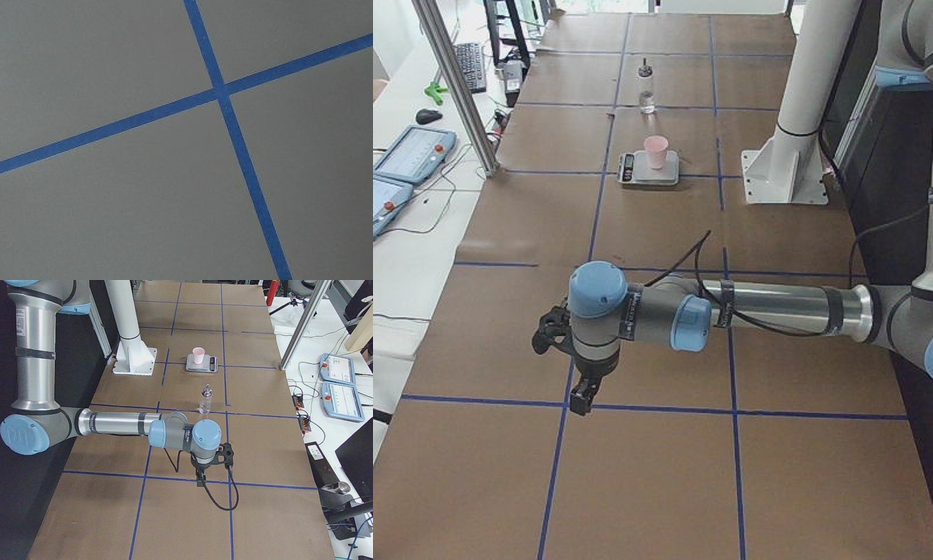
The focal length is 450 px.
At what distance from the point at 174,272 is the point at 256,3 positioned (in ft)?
0.776

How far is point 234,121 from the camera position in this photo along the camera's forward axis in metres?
0.377

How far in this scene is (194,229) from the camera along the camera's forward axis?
0.381 m

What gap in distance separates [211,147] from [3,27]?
0.216 m

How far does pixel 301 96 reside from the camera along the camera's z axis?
14.66 inches

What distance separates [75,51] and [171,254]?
0.636 feet

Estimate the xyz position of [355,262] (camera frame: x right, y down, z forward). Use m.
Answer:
(0.135, 0.098, 0.371)

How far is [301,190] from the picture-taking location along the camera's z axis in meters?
0.373

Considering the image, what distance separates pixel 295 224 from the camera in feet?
1.228

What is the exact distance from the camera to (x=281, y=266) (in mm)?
375

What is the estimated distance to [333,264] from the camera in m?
0.372

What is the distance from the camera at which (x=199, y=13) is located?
0.378 m

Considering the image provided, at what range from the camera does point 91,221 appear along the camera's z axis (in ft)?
1.276

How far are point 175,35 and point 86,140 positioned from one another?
12.0 cm

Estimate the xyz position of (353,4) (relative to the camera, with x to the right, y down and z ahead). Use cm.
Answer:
(13.8, -11.2, 36.8)

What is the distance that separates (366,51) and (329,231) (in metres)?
0.150

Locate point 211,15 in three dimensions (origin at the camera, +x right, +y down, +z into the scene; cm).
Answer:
(2.2, -10.6, 37.8)
